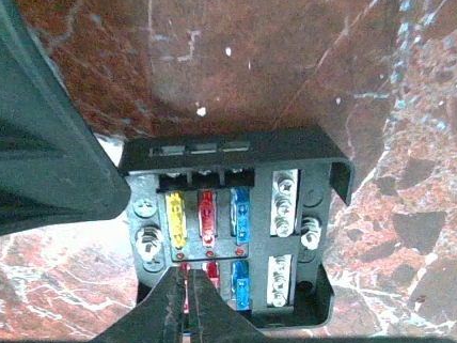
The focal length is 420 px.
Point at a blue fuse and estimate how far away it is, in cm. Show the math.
Pixel: (239, 196)
Edge pixels: (240, 188), (240, 244)
Apparent size = 244 - 188 = 56 px
True size ≈ 2.2 cm
Distance from the camera = focal length * true size / apparent size = 420 * 2.2 / 56 = 16.5 cm
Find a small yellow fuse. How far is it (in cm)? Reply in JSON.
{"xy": [175, 201], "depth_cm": 15.9}
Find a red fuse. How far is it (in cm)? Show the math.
Pixel: (208, 208)
Edge pixels: (207, 190), (207, 247)
Apparent size = 247 - 190 = 57 px
True size ≈ 2.3 cm
Distance from the camera = focal length * true size / apparent size = 420 * 2.3 / 57 = 16.9 cm
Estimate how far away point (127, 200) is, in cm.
15.0
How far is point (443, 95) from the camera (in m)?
0.166
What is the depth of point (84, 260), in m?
0.209
